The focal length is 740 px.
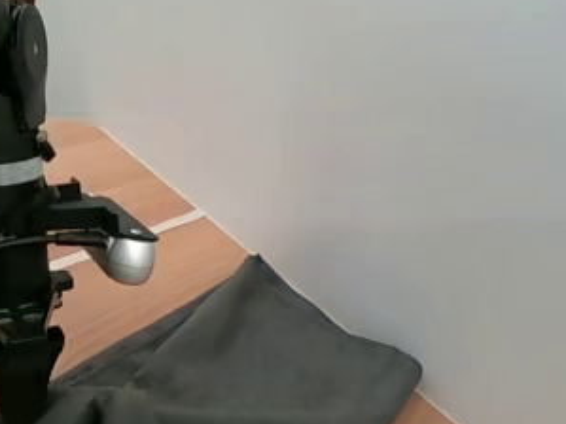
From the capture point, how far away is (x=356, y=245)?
2.188ft

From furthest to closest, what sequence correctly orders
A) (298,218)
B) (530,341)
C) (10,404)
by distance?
(298,218), (530,341), (10,404)

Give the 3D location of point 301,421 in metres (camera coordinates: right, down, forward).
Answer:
(0.013, 0.159, 0.559)

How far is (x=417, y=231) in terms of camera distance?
0.624 metres

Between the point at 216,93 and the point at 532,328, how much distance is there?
0.356m

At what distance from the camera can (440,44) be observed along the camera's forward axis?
0.565 meters

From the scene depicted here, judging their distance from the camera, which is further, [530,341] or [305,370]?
[305,370]

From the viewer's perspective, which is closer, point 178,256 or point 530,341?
point 530,341

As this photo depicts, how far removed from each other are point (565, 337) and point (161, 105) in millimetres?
449

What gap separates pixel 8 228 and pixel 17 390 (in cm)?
9.8

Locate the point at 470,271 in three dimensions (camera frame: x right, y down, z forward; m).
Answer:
(0.147, 0.048, 0.603)

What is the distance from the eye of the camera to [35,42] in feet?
1.359

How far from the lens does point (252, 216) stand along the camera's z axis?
2.424 ft

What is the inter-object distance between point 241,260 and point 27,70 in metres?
0.371

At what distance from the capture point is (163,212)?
2.495 feet

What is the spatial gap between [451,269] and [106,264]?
30.2cm

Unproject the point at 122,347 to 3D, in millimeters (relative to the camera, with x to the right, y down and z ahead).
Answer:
(-130, 110, 581)

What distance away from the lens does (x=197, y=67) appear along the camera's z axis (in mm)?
731

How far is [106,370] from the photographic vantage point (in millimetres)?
551

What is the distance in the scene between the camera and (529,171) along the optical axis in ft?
1.808

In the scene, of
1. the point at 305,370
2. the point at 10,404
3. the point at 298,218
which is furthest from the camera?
the point at 298,218

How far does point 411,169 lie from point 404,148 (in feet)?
0.059

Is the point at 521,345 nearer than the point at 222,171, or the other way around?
the point at 521,345
